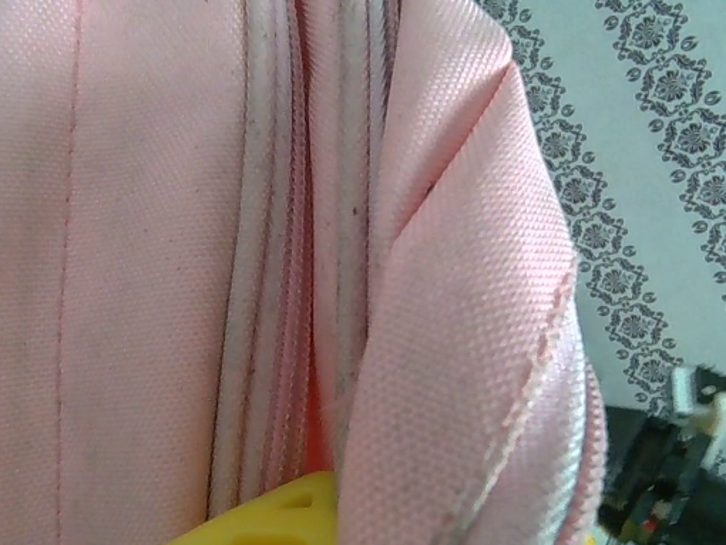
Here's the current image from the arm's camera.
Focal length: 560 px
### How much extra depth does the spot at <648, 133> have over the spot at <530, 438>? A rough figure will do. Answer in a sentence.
The spot at <648, 133> sits 551 mm further back.

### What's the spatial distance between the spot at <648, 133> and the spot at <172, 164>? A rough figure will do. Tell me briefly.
624 mm or so.

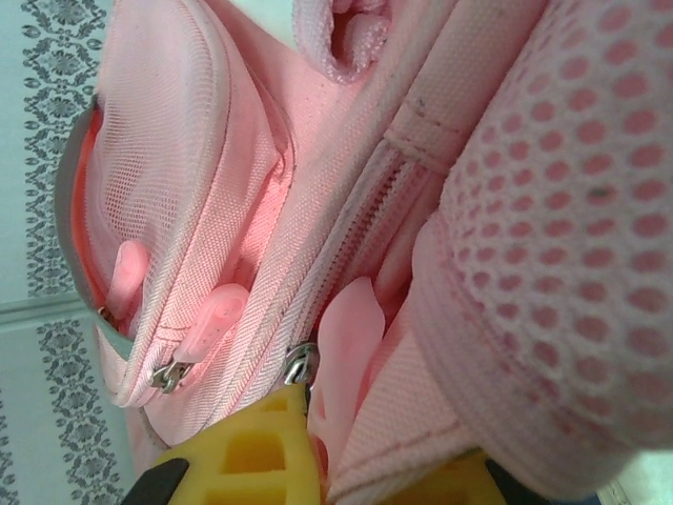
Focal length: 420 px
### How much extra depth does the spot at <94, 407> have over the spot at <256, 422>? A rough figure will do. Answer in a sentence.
The spot at <94, 407> sits 658 mm further back.

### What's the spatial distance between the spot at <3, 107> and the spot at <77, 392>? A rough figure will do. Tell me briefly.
503 mm or so.

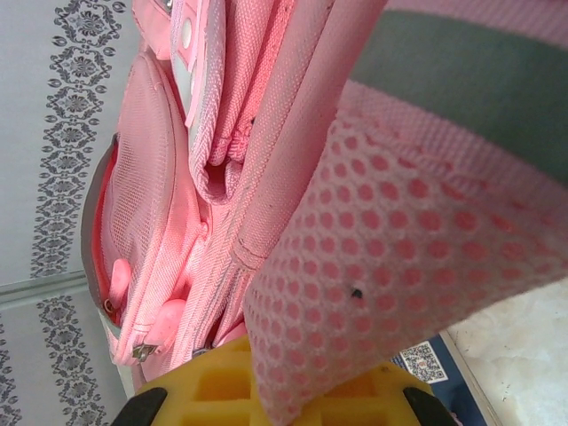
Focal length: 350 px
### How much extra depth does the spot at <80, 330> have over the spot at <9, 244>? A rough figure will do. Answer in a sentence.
The spot at <80, 330> sits 142 mm further back.

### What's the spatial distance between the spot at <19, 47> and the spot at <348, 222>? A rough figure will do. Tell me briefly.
505 mm or so.

